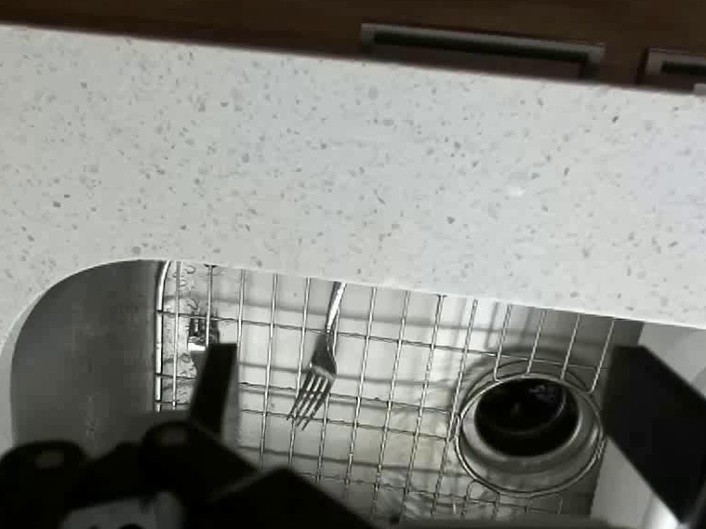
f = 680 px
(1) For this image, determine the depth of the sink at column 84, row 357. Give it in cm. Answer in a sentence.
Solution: The camera is separated from the sink at column 84, row 357 by 46.9 centimeters.
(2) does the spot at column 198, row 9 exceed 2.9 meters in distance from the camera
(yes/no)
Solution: no
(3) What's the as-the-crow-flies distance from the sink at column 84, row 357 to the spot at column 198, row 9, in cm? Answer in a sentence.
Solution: Between the sink at column 84, row 357 and the spot at column 198, row 9, the distance is 87.0 centimeters.
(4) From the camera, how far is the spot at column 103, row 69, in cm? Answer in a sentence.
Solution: The z-distance from the camera to the spot at column 103, row 69 is 29.7 centimeters.
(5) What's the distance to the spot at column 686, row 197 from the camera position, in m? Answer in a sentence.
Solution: From the lens, the spot at column 686, row 197 is about 0.307 meters away.
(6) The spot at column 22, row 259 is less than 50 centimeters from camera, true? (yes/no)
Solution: yes
